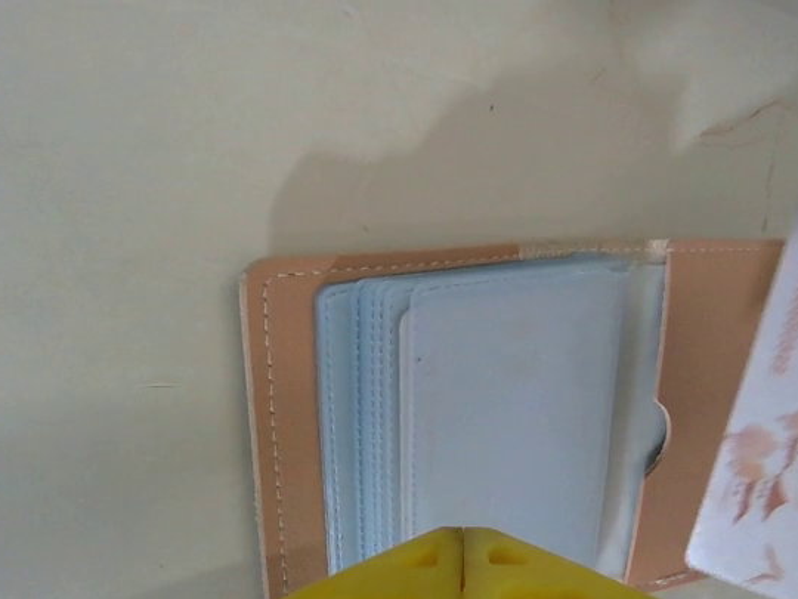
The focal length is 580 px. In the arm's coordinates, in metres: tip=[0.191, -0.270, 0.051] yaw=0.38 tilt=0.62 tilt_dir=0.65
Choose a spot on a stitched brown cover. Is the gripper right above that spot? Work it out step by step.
Stitched brown cover: pixel (717, 280)
Spot straight below the gripper: (394, 494)
Gap right in the image ≈ 0.093 m
Gap up in the image ≈ 0.032 m
Image right, in the arm's axes = (cos(yaw), sin(yaw)) = (cos(0.38), sin(0.38)) = (0.929, 0.371)
Image up, in the arm's axes = (-sin(yaw), cos(yaw)) = (-0.371, 0.929)
Move = gap right × image right + gap up × image up = 0.093 × (0.929, 0.371) + 0.032 × (-0.371, 0.929) = (0.075, 0.064) m
Goal = tip + move = (0.191, -0.270) + (0.075, 0.064) = (0.266, -0.206) m
Distance to move = √(0.075² + 0.064²) = 0.099 m
Lined up (within 0.02 m)? 0.099 ≥ 0.02, so no
